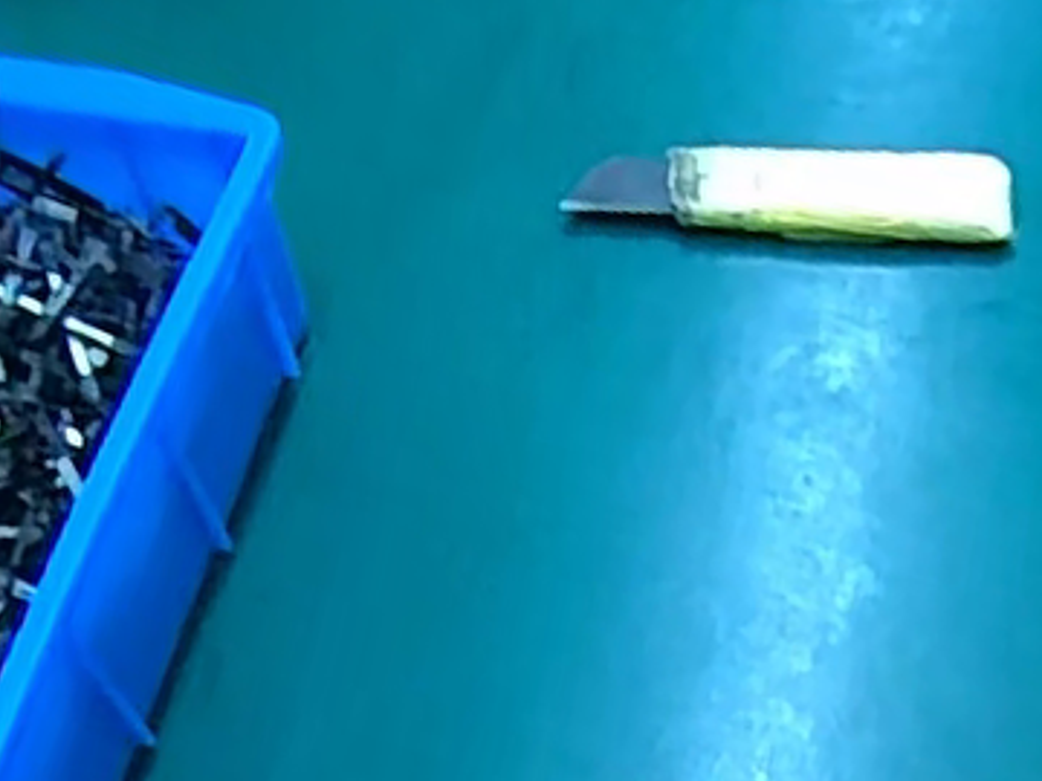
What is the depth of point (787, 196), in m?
0.402
